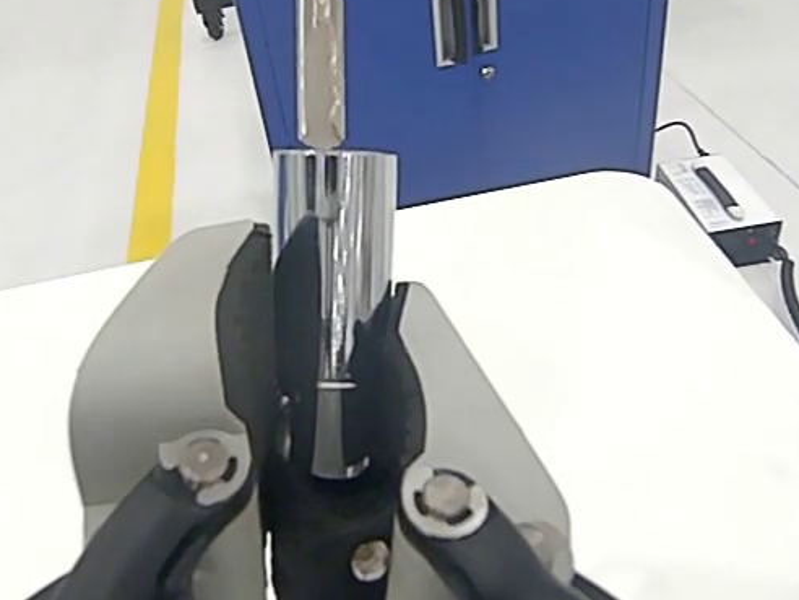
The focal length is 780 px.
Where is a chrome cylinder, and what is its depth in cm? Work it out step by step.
Location: (333, 236)
Opposite edges: (336, 152), (336, 478)
Apparent span = 478 - 152 = 326 px
Physical span: about 5.0 cm
Depth = focal length * physical span / apparent span = 780 * 5.0 / 326 = 12.0 cm
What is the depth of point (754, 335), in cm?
47.4
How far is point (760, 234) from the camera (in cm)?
137.9
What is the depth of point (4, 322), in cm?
61.9
